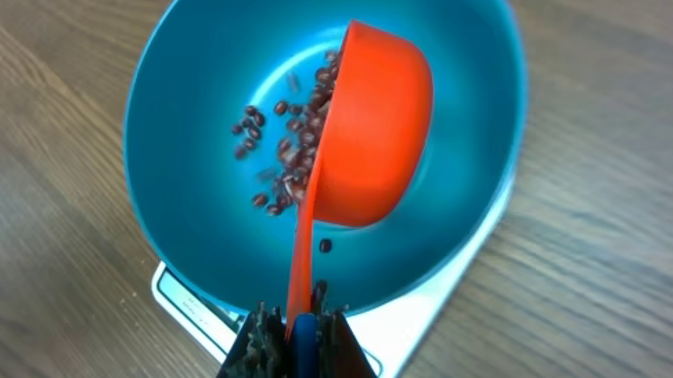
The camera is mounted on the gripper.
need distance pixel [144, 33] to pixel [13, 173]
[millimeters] ~163 millimeters
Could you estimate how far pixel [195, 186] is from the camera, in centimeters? ~22.4 centimeters
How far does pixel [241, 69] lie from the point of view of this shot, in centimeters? ~24.2 centimeters
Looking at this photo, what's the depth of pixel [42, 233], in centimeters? ~33.6 centimeters
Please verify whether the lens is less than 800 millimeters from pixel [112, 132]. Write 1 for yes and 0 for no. 1
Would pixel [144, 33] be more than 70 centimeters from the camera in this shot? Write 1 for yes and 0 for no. 0
